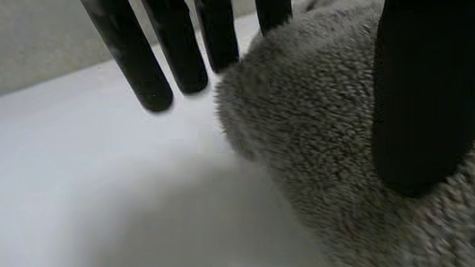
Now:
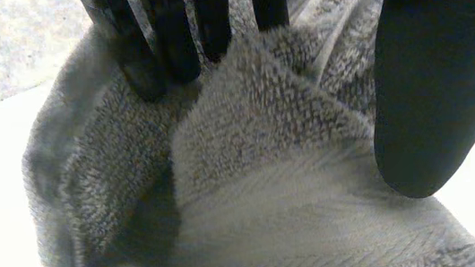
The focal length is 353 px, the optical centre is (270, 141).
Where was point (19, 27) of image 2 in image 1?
[12, 16]
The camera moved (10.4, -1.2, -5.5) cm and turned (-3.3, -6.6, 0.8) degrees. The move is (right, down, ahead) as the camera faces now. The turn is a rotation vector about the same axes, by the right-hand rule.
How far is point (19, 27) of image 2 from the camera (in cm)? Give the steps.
Same point in image 1: (12, 16)
Lens distortion: small
With the camera's turn undone = (12, 16) rotated by (3.3, 6.6, -0.8) degrees = (64, 6)
Disparity in x = 64 - 19 = 45 px
Pixels from centre = 64 - 270 = -206 px
Depth = (focal length × move right - pixels from centre × move ahead) / disparity = (353 × 10.4 - (-206) × (-5.5)) / 45 = (3671.2 - 1133) / 45 = 2538.2 / 45 = 56.4 cm
